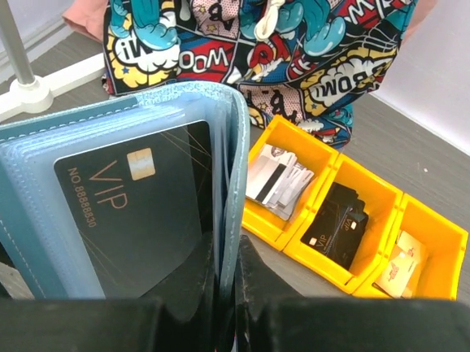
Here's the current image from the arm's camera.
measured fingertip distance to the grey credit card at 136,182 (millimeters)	45
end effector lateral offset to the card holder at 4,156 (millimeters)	left: 69
